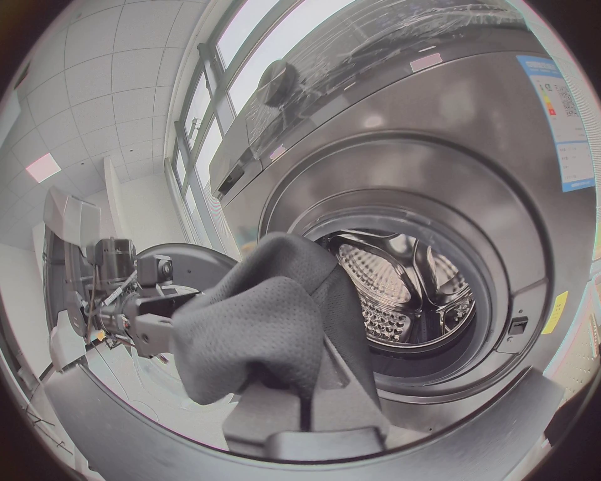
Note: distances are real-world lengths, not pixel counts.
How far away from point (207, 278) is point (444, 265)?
0.574 meters

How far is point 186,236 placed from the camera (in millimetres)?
3240

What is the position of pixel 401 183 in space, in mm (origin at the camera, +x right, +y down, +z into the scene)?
(90, -50, 127)

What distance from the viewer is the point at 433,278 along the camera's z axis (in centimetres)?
37.6

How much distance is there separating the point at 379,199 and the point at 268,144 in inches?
6.03

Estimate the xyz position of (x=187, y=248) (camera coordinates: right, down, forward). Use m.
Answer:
(-0.224, 0.016, 0.281)

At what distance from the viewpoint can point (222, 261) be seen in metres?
0.295

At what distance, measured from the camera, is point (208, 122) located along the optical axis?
1.502 metres

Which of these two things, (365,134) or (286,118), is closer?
(365,134)

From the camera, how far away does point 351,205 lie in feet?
0.553

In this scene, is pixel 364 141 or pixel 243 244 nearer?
pixel 364 141

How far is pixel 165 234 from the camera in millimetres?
3003

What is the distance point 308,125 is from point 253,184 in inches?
5.26

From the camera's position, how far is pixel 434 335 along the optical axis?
11.44 inches

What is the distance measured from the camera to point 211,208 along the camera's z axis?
7.432 feet

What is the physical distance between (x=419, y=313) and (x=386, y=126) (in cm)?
53.9

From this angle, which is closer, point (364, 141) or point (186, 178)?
point (364, 141)
